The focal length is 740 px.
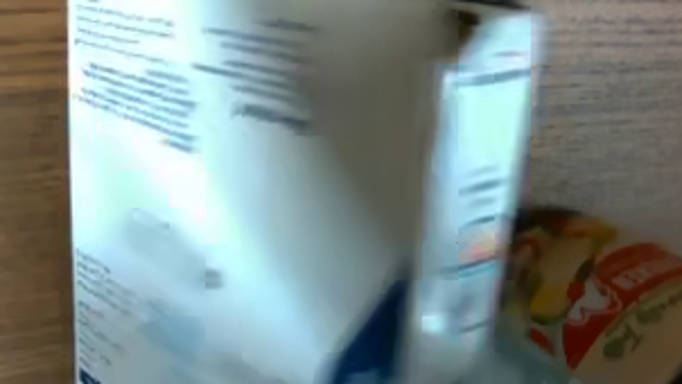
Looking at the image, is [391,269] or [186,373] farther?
[186,373]

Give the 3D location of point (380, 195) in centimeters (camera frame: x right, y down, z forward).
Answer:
(0.5, 0.0, 9.4)

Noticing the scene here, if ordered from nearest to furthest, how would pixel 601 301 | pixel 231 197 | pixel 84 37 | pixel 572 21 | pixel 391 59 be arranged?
1. pixel 391 59
2. pixel 231 197
3. pixel 84 37
4. pixel 601 301
5. pixel 572 21

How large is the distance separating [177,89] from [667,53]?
0.147 m

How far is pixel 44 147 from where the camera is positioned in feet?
0.475

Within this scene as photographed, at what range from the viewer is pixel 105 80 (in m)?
0.130

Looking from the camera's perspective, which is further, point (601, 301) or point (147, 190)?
point (601, 301)

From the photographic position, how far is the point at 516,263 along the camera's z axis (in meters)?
0.190

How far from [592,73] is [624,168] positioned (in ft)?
0.102

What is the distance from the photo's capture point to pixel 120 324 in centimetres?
13.7

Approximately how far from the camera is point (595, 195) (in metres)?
0.212

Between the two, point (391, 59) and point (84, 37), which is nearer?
point (391, 59)

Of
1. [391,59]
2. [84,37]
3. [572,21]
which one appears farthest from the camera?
[572,21]

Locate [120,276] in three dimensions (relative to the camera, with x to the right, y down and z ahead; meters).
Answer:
(-0.042, 0.016, 0.134)

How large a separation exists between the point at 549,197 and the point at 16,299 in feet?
0.454

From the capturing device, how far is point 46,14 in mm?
137

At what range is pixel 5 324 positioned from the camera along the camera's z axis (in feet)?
0.501

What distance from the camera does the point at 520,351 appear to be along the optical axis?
0.178 meters

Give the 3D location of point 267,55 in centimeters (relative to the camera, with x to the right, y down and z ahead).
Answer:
(-1.0, -1.9, 10.1)

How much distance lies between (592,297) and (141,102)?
0.358 ft

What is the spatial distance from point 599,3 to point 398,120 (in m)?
0.123

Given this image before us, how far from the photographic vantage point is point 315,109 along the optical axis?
3.85 inches

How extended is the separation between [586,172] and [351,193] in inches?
5.10
